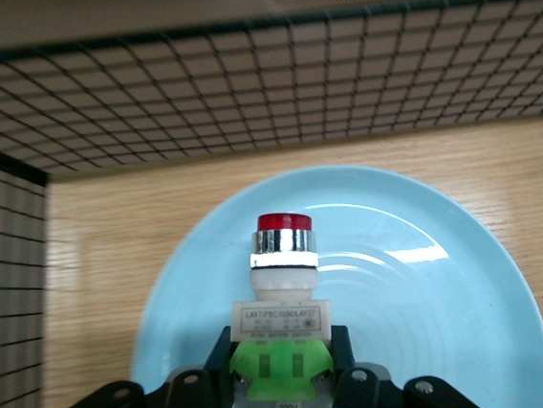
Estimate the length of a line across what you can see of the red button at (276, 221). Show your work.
Actual size ≈ 2.1 cm
Edges: (258, 221), (311, 221)
Size in pixels = 311 - 258 = 53 px
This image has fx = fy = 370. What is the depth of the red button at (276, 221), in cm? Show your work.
Depth = focal length * actual size / size in pixels = 370 * 2.1 / 53 = 14.7 cm
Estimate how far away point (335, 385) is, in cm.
13.0
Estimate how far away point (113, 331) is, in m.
0.186
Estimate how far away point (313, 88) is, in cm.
15.6
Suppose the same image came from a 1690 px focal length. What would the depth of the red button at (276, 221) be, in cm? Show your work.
Depth = focal length * actual size / size in pixels = 1690 * 2.1 / 53 = 67.0 cm
